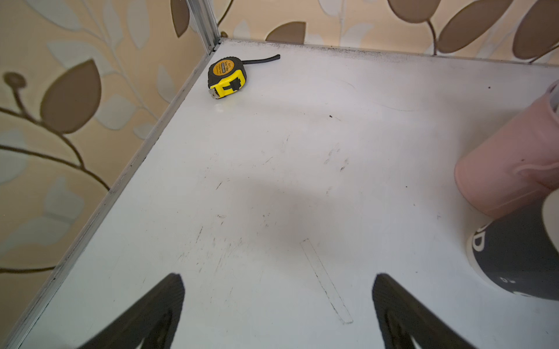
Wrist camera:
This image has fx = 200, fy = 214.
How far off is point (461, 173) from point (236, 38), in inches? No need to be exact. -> ~20 inches
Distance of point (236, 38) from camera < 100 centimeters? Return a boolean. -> true
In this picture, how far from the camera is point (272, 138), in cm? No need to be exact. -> ~32 centimeters
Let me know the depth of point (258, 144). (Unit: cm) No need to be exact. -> ~31 centimeters
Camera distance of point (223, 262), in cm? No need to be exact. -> ~24 centimeters
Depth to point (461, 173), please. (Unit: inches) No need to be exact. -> ~10 inches
